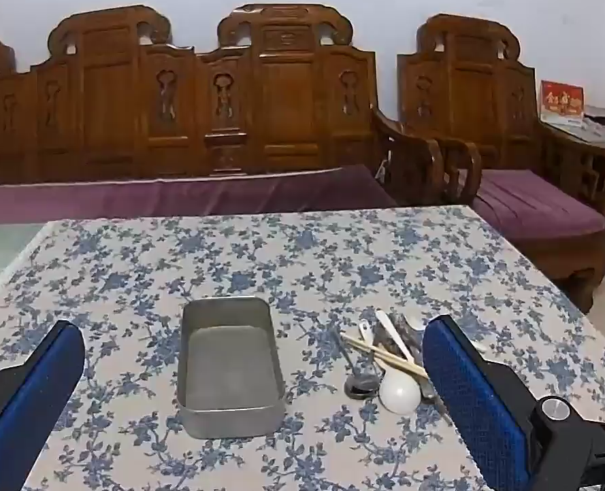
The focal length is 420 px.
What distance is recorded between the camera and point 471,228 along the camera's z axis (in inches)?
37.16

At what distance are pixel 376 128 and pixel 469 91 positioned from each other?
19.12 inches

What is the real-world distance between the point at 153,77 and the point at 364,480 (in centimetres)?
150.6

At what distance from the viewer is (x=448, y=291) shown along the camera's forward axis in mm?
720

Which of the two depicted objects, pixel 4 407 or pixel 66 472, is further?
pixel 66 472

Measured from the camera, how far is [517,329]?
2.027 ft

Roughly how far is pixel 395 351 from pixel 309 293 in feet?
0.624

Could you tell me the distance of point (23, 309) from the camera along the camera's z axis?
594 mm

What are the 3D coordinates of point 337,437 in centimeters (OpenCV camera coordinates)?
(4.6, 22.5, 45.4)

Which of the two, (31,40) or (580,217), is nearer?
(580,217)

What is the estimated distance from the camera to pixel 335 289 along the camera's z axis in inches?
28.34

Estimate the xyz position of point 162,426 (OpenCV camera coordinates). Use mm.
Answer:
(-159, 221, 447)

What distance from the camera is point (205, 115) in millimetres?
1496

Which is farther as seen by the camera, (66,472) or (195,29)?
(195,29)

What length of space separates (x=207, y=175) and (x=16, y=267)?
3.021ft

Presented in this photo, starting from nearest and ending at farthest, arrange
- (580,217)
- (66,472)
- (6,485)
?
1. (6,485)
2. (66,472)
3. (580,217)

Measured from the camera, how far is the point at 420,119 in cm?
162.1

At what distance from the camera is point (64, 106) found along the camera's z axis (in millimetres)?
1403

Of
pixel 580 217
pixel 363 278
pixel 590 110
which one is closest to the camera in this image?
pixel 363 278

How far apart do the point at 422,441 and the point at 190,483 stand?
0.264 metres

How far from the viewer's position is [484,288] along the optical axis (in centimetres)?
72.6

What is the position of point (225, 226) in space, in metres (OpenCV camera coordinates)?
(-0.170, -0.042, 0.918)

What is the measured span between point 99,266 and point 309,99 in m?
1.083
